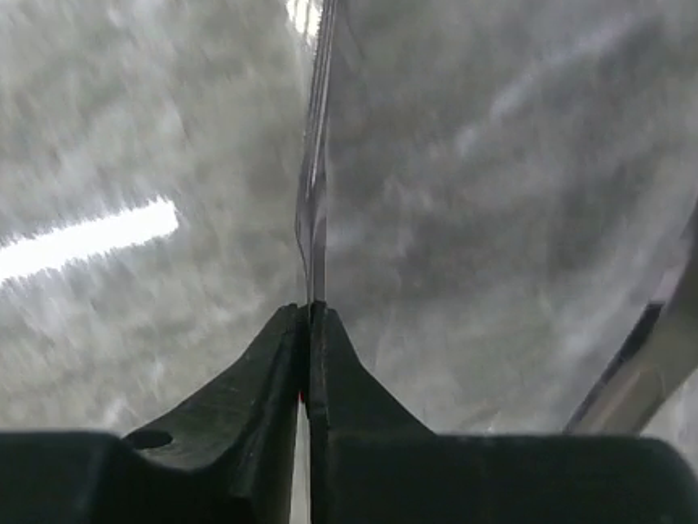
Which is further into the scene, pixel [33, 52] or pixel [206, 450]?
Answer: Pixel [33, 52].
How far away does pixel [572, 335] sit from the point where this was shot, in cm?
Answer: About 17.2 cm.
Q: distance between pixel [685, 223] and pixel [572, 335], in cm?
Answer: About 4.0 cm.
Tell me the distance from the camera to pixel [685, 223]. Use cm.
Answer: About 16.1 cm.
